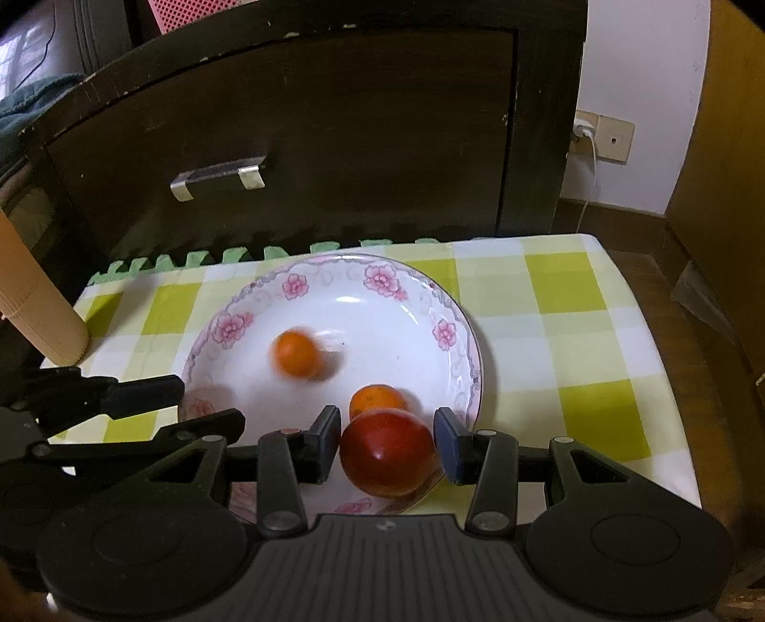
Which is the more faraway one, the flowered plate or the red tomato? the flowered plate
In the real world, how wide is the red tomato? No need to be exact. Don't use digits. three centimetres
